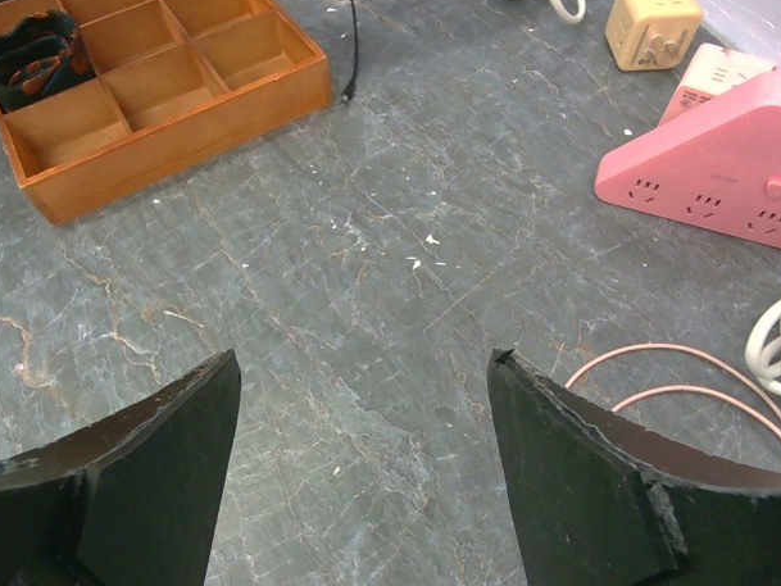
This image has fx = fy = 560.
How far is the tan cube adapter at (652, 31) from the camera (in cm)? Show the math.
Real size: about 7.5 cm
Opposite edges: (605, 31), (695, 31)
Size in the image = 695 - 605 = 90 px
Distance from the camera = focal length * real size / size in the image = 560 * 7.5 / 90 = 46.7 cm
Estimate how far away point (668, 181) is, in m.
0.388
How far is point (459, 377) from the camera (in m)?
0.363
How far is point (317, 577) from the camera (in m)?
0.307
